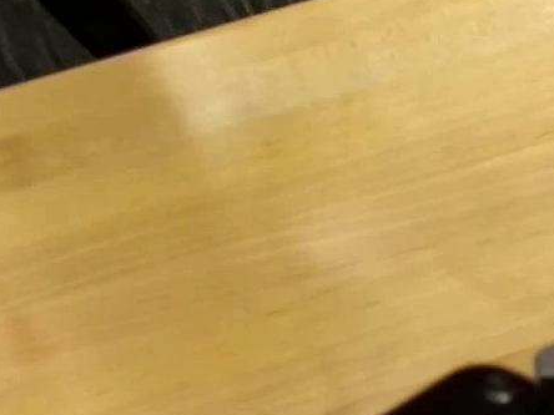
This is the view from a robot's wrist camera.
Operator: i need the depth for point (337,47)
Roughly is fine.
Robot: 42 cm
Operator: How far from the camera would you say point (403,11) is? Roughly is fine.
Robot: 41 cm
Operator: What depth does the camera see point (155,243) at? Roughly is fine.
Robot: 41 cm
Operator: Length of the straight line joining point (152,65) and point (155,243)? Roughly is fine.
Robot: 8 cm
